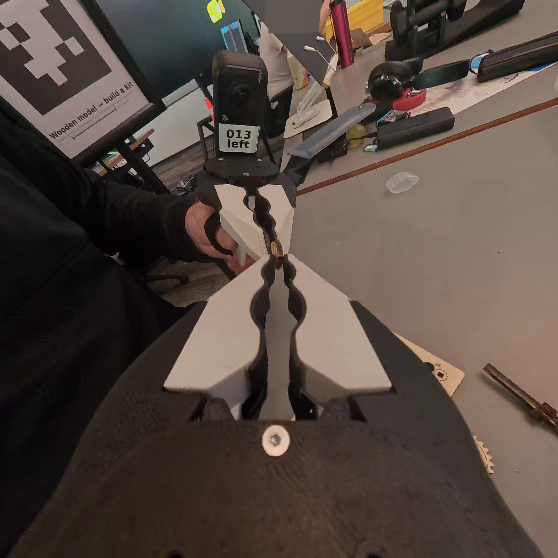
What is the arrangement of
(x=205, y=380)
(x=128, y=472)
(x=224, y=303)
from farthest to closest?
(x=224, y=303), (x=205, y=380), (x=128, y=472)

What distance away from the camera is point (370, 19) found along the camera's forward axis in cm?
117.4

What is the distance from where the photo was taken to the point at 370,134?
51.3 centimetres

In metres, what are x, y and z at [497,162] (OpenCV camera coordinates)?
(0.322, -0.172, 0.345)

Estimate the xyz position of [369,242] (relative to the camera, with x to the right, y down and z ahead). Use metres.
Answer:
(0.134, -0.054, 0.349)

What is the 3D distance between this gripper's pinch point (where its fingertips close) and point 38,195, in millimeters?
265

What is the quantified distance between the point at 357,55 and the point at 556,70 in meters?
0.99

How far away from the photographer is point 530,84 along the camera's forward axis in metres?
0.43

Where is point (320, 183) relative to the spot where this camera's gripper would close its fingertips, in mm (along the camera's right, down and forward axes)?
(91, -193, 357)

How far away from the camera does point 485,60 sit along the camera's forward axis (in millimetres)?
488

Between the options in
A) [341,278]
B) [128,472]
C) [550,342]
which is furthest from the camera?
[341,278]

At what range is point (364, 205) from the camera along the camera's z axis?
40.8cm

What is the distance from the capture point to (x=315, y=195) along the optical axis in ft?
1.62

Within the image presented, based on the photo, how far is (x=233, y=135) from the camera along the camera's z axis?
9.08 inches

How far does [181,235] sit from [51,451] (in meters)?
0.25

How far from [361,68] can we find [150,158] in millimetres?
4795

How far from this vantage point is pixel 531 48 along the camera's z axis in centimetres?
44.2

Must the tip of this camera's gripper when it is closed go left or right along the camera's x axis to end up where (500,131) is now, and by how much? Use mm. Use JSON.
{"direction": "right", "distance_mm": 362}

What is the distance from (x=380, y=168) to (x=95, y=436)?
0.53 metres

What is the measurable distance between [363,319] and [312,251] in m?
0.31

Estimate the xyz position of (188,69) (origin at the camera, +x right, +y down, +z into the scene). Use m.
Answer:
(-1.087, -2.517, 2.810)

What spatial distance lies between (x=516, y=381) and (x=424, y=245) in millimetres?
173

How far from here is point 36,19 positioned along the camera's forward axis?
1.217 feet

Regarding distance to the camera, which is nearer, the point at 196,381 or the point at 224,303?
the point at 196,381

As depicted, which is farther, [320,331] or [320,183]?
[320,183]

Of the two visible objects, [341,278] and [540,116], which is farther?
[540,116]

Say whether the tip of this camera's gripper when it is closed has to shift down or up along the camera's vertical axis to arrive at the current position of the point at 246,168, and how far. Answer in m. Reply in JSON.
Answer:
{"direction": "up", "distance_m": 0.095}
